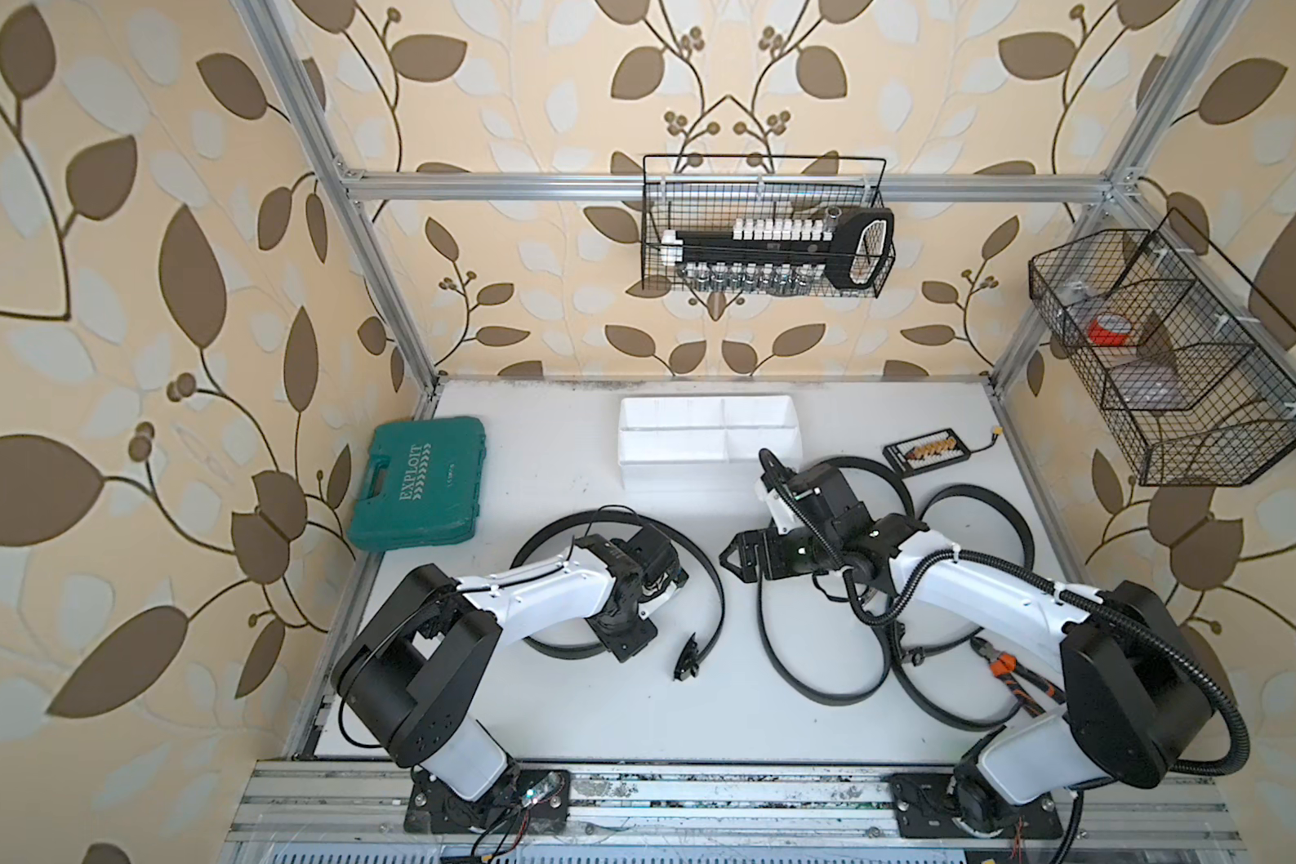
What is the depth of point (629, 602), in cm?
68.2
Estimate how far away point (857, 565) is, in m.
0.631
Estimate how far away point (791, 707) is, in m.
0.839
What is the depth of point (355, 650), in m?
0.474
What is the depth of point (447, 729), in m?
0.473
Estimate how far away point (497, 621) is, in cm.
48.7
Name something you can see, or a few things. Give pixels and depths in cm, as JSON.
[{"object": "green tool case", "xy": [424, 479], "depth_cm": 100.9}, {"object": "aluminium base rail", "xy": [352, 805], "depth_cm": 76.8}]
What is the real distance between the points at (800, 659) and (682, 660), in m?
0.176
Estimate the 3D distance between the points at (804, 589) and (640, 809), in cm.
38.2
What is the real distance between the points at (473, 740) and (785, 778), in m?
0.428
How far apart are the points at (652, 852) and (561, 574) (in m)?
0.400
